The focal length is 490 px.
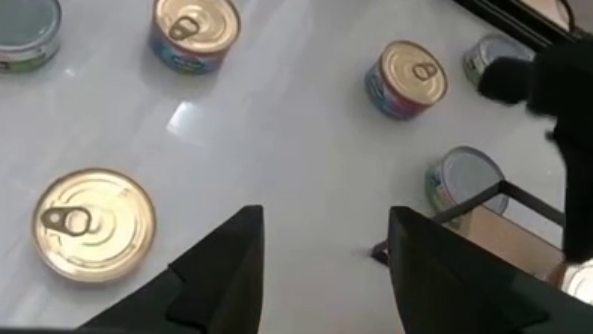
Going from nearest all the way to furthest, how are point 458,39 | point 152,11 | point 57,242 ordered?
point 57,242 → point 152,11 → point 458,39

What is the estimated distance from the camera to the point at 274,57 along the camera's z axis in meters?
0.538

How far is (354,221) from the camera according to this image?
490 millimetres

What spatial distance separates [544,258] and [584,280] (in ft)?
0.141

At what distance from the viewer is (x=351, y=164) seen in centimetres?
51.9

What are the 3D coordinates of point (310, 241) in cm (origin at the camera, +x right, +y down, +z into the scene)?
(1.3, 7.0, 46.3)

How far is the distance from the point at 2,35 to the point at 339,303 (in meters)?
0.370

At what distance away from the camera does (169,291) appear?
0.068m

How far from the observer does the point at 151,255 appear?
1.310 feet

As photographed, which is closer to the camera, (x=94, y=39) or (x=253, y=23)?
(x=94, y=39)

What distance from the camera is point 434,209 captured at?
53.5cm

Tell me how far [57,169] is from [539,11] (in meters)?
0.744

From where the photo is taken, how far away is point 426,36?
658mm

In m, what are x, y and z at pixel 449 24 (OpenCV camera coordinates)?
(0.215, -0.202, 0.689)

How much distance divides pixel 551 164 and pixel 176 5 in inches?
20.06

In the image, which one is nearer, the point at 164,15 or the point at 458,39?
the point at 164,15

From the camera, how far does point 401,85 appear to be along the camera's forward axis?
1.762 ft

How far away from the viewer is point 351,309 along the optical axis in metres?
0.451

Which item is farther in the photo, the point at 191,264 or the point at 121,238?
the point at 121,238

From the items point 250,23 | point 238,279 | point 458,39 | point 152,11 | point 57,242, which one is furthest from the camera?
point 458,39

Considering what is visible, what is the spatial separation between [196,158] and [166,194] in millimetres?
46

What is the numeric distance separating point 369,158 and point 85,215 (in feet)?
0.976

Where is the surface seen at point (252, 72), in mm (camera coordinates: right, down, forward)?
(-48, -101, 517)
